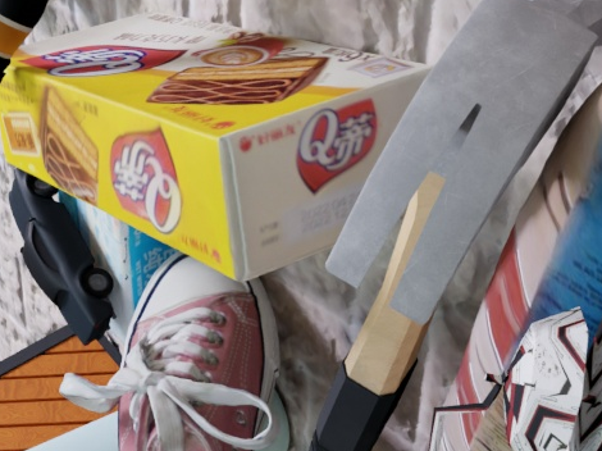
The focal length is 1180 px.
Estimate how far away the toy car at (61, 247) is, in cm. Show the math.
Edges: (14, 180), (107, 329)
Actual size ≈ 10.4 cm
Apparent size = √((107 - 14)² + (329 - 180)²) = 176 px
Distance = focal length · actual size / apparent size = 1180 · 10.4 / 176 = 69.7 cm
